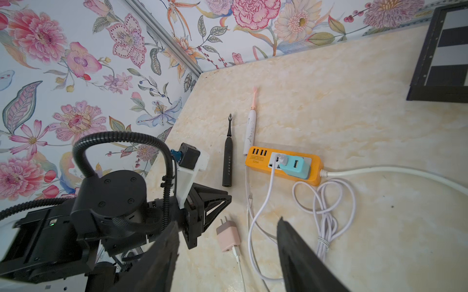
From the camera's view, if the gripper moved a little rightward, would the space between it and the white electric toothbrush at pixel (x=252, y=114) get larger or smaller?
Smaller.
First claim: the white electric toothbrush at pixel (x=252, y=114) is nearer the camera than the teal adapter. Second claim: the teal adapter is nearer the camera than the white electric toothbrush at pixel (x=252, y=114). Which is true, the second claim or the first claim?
The second claim.
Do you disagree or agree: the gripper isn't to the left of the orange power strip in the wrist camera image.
Disagree.
